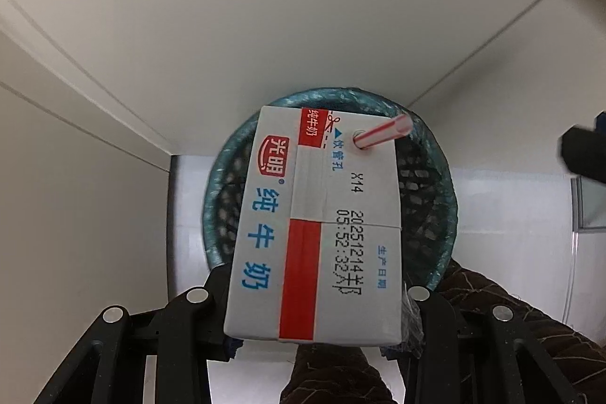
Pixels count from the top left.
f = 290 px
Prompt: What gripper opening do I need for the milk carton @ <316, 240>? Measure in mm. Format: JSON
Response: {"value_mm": 39}

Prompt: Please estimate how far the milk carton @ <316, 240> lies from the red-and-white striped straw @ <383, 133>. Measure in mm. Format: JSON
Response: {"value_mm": 30}

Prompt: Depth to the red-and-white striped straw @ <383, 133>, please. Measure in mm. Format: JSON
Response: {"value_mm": 68}

